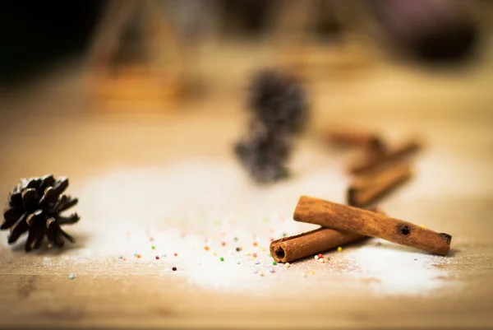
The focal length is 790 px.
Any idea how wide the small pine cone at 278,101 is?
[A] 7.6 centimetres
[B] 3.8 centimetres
B

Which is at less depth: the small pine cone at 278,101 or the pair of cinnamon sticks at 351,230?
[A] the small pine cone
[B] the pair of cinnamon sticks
B

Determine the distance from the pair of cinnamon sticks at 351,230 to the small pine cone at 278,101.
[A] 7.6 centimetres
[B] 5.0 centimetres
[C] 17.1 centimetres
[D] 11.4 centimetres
C

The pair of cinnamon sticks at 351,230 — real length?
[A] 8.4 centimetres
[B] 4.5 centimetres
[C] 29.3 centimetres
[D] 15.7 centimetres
A

